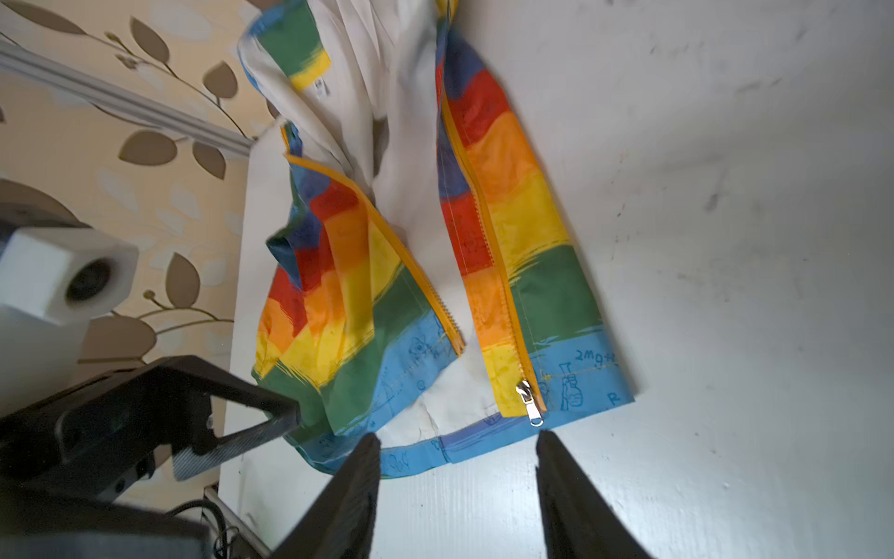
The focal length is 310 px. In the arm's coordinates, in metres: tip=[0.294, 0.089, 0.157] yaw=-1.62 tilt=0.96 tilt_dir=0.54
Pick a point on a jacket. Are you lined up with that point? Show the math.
Jacket: pixel (508, 218)
Going straight down, the gripper lands at: (584, 408)
Offset right in the image ≈ -0.039 m
Offset up in the image ≈ 0.126 m
Image right, in the arm's axes = (cos(yaw), sin(yaw)) = (cos(-1.62), sin(-1.62)) = (-0.049, -0.999)
Image up, in the arm's axes = (-sin(yaw), cos(yaw)) = (0.999, -0.049)
Move = offset right · image right + offset up · image up = -0.039 · (-0.049, -0.999) + 0.126 · (0.999, -0.049) = (0.128, 0.033) m
Target = tip + move = (0.294, 0.089) + (0.128, 0.033) = (0.422, 0.122) m
Distance to move = √(0.128² + 0.033²) = 0.132 m
Lined up (within 0.02 m)? 0.132 ≥ 0.02, so no
